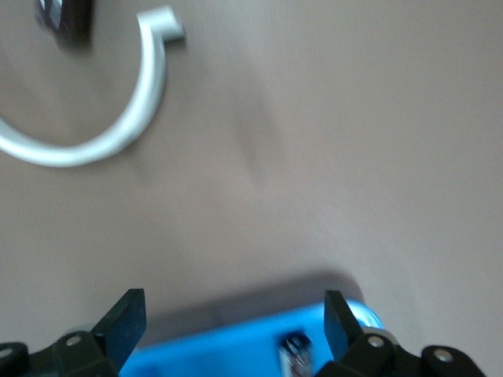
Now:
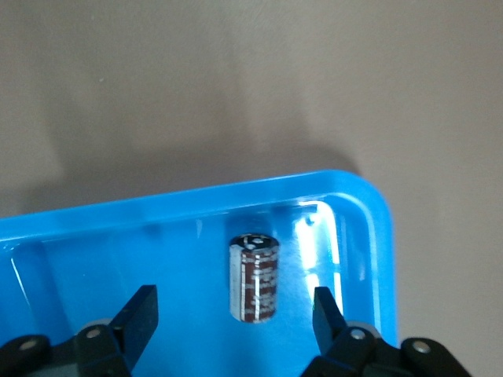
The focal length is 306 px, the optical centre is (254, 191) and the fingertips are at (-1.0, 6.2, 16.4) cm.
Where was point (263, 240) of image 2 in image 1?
[300, 341]
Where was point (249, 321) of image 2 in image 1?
out of view
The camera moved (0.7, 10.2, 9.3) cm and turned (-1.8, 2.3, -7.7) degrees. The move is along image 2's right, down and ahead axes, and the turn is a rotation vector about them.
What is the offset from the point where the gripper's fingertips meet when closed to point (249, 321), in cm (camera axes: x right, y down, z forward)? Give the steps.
Same point in image 1: out of view, so can't triangulate
Depth by eye ≈ 18.2 cm
Right of the camera = (x − centre x) × depth / focal length = (249 − 254) × 18.2 / 306 = -0.3 cm
Down from the camera = (y − centre y) × depth / focal length = (321 − 191) × 18.2 / 306 = 7.7 cm
Offset = (right, down, depth) − fingertips = (-0.3, 7.7, 18.2) − (-1.0, 6.2, 16.4) = (0.7, 1.5, 1.8) cm
Between the fingers? no
